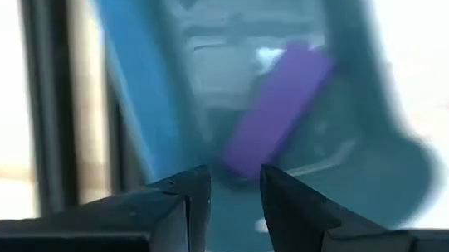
- L/R of the dark blue block at (x=275, y=110) w.r.t. gripper: right
- sensor-to-dark blue block at (x=275, y=110) distance (m): 0.142
- gripper-frame up/down to the dark blue block at (x=275, y=110) (m): 0.017 up
